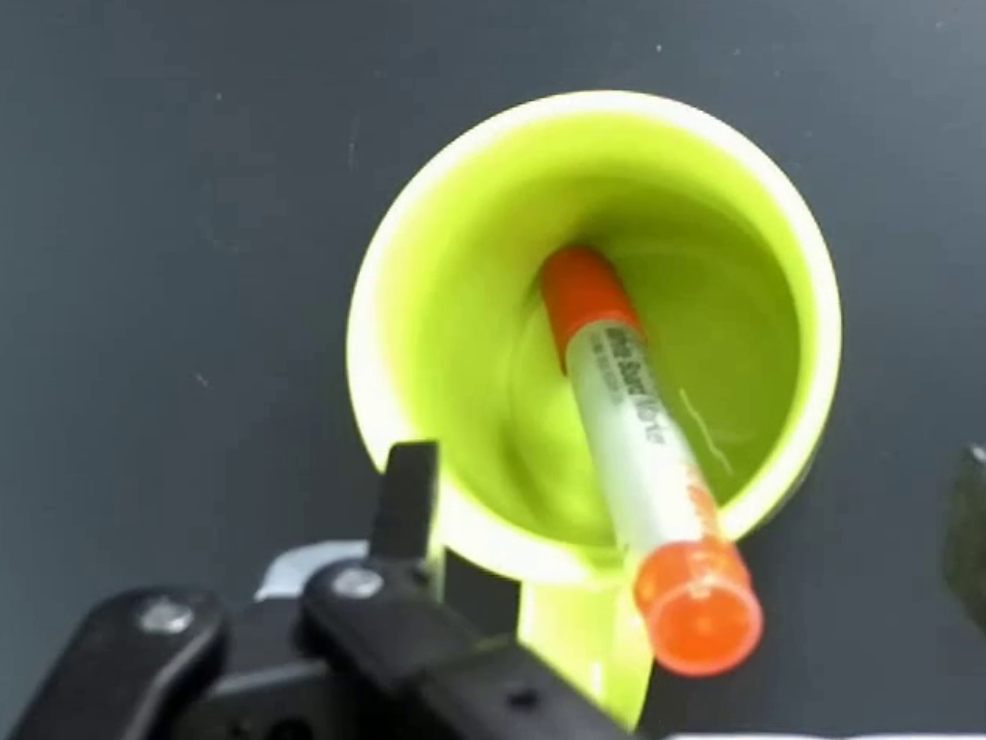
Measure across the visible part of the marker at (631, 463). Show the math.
Actual span ≈ 1.6 cm
Endpoints: (598, 476), (689, 443)
Apparent span = √((689 − 598)² + (476 − 443)²) = 97 px
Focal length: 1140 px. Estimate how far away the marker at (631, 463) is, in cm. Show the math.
Distance = focal length × actual span ÷ apparent span = 1140 × 1.6 ÷ 97 = 18.8 cm
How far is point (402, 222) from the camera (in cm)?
20.8
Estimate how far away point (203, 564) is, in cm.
31.9
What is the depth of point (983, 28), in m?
0.278
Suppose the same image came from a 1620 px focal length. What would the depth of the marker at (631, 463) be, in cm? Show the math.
Distance = focal length × actual span ÷ apparent span = 1620 × 1.6 ÷ 97 = 26.7 cm
